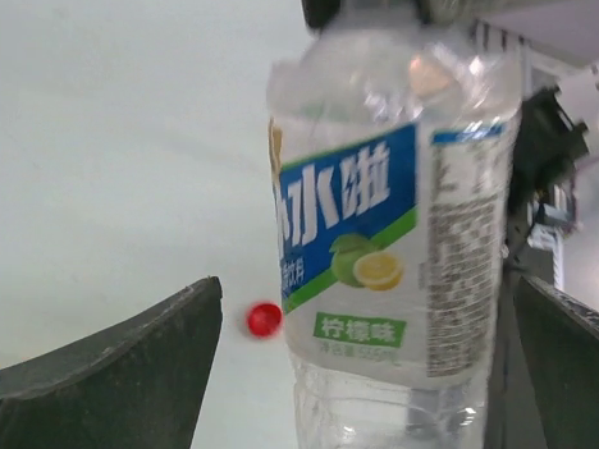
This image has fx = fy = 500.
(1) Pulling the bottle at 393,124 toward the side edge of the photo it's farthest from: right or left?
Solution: Left.
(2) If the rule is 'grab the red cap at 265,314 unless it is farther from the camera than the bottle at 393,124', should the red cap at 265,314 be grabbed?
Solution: No.
